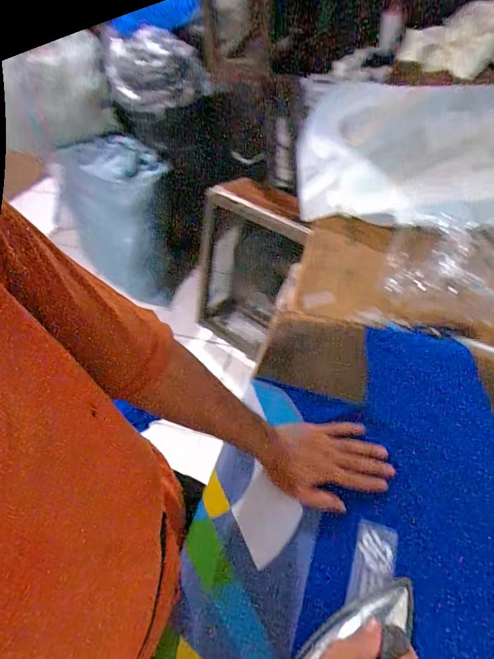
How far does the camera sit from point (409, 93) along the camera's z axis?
947 millimetres

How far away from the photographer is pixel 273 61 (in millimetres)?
1295

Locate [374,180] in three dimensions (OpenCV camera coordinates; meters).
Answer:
(0.302, -0.354, 0.931)

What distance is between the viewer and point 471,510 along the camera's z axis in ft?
1.718

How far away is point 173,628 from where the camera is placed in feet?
1.561

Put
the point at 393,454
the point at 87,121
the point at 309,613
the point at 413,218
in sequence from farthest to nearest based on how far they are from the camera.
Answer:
the point at 87,121 > the point at 413,218 > the point at 393,454 > the point at 309,613

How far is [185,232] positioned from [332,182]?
751 mm

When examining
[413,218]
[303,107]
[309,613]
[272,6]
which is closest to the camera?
[309,613]

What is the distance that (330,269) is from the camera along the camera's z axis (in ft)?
2.906

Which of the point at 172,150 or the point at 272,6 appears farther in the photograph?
the point at 172,150

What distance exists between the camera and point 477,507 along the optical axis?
52.5 centimetres

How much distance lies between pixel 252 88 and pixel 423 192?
2.798 feet

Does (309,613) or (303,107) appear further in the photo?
(303,107)

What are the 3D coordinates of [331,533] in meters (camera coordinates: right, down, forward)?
(0.113, 0.273, 0.525)

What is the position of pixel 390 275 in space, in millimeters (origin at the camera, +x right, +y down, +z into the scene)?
(292, -111, 795)

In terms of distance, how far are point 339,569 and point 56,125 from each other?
174.3 cm

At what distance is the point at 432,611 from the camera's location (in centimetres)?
48.3

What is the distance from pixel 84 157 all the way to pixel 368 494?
1541 millimetres

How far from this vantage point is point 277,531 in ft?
1.916

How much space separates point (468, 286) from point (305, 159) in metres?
0.563

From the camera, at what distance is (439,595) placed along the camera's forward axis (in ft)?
1.600

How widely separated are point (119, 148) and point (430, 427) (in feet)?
4.542
